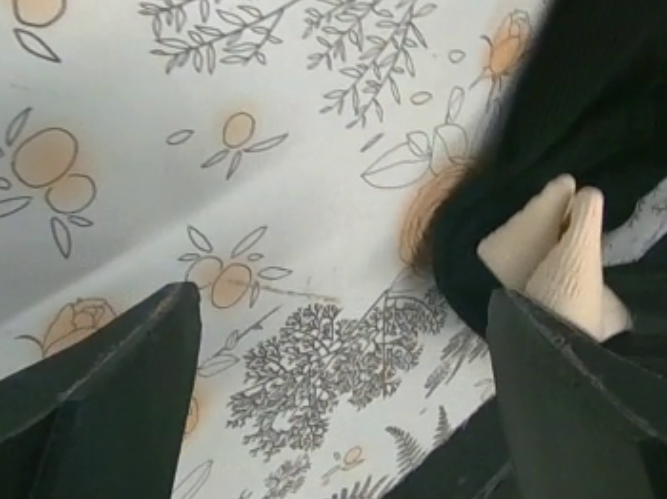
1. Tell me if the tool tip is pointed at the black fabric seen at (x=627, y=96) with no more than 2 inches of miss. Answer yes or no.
no
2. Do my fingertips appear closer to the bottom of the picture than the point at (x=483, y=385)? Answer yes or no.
no
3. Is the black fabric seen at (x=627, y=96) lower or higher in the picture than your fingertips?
higher
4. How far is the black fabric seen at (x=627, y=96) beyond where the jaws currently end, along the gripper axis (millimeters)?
109 millimeters
